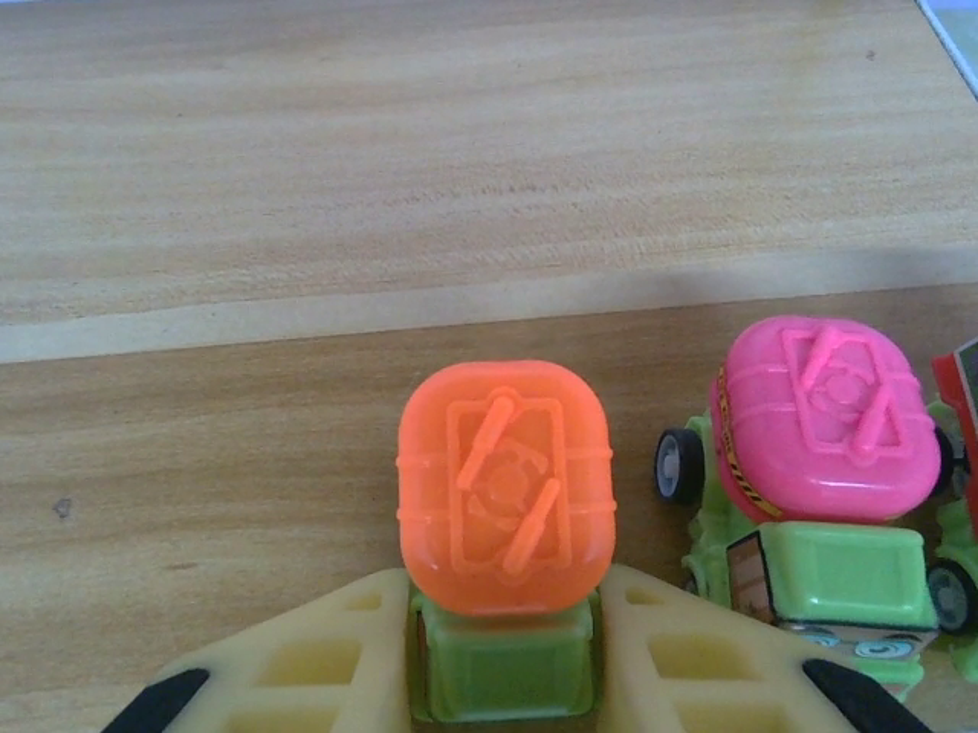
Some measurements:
1. The orange-topped toy seen at x=505, y=461: how wide? Tell me briefly.
1.0 in wide.
